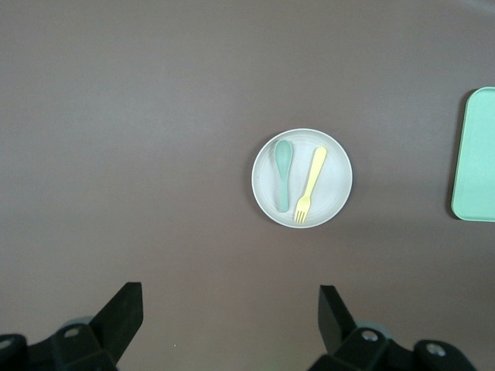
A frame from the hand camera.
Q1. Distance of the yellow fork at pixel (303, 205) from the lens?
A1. From the viewpoint of this photo, the yellow fork at pixel (303, 205) is 0.617 meters away.

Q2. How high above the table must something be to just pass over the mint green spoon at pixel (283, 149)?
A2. Measured up from the table, the highest point of the mint green spoon at pixel (283, 149) is at 0.017 meters.

